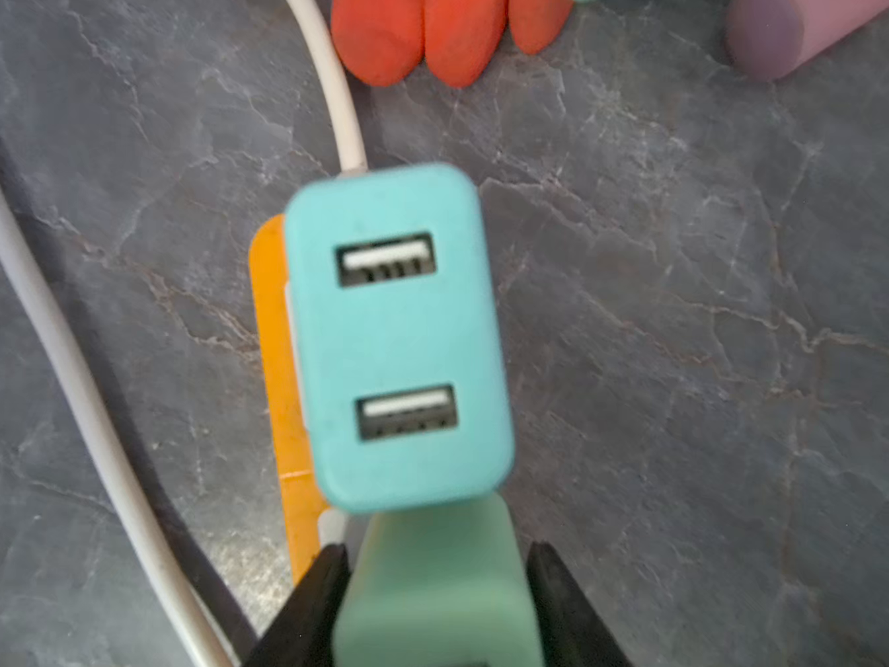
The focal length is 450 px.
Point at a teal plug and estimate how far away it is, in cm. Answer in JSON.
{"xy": [390, 293], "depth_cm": 5.7}
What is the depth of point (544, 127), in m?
0.134
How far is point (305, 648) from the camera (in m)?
0.066
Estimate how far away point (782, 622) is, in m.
0.128
